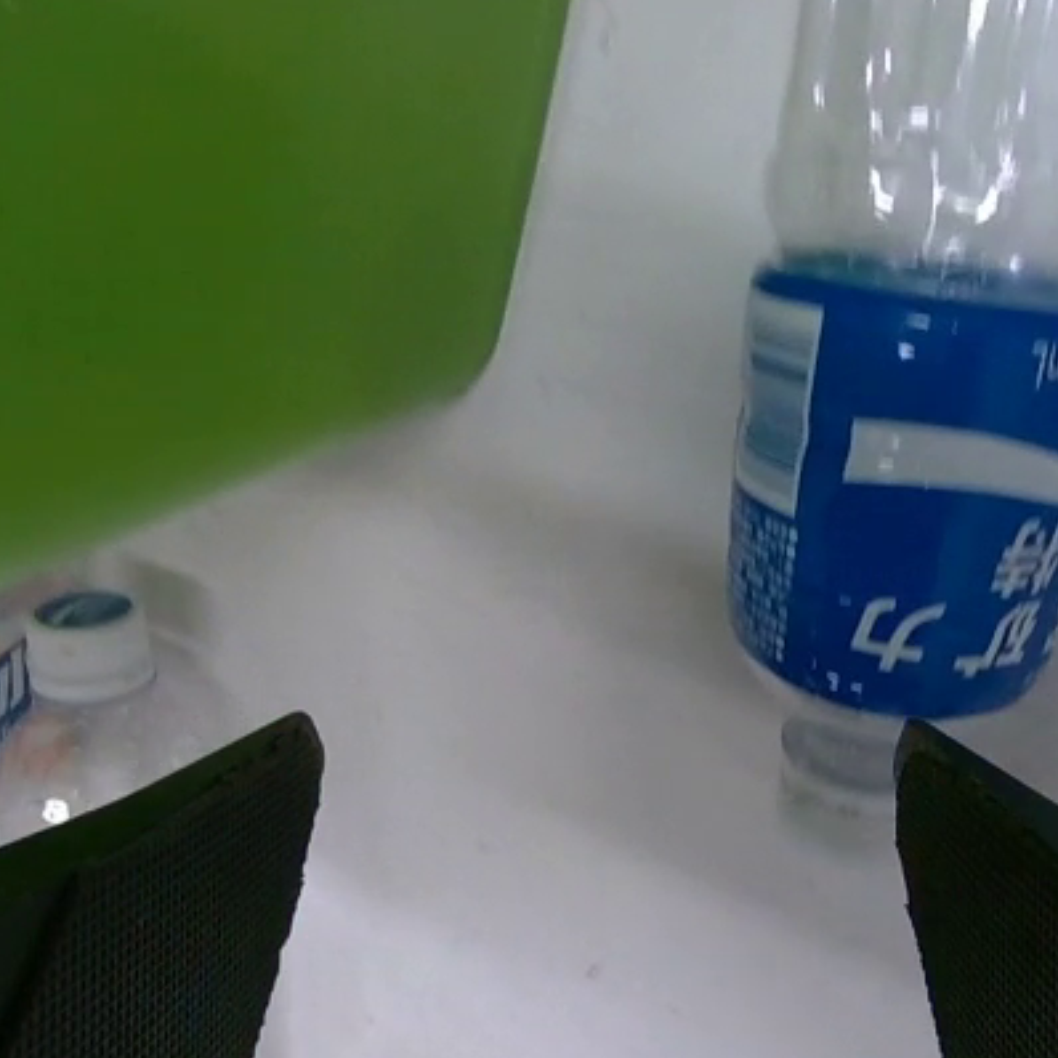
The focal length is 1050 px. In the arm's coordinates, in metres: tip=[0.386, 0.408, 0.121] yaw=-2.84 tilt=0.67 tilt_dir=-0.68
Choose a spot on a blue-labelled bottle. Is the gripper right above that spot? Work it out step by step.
Blue-labelled bottle: at (987, 128)
Spot straight below the gripper: (727, 629)
Offset right in the picture ≈ 0.031 m
Offset up in the picture ≈ 0.089 m
Picture right, in the arm's axes = (cos(yaw), sin(yaw)) = (cos(-2.84), sin(-2.84)) = (-0.955, -0.297)
Picture up, in the arm's axes = (-sin(yaw), cos(yaw)) = (0.297, -0.955)
Move = offset right × picture right + offset up × picture up = 0.031 × (-0.955, -0.297) + 0.089 × (0.297, -0.955) = (-0.003, -0.094) m
New position = tip + move = (0.386, 0.408) + (-0.003, -0.094) = (0.383, 0.314) m
Distance to move = √((-0.003)² + (-0.094)²) = 0.094 m
Lined up (within 0.02 m)? 0.094 ≥ 0.02, so no
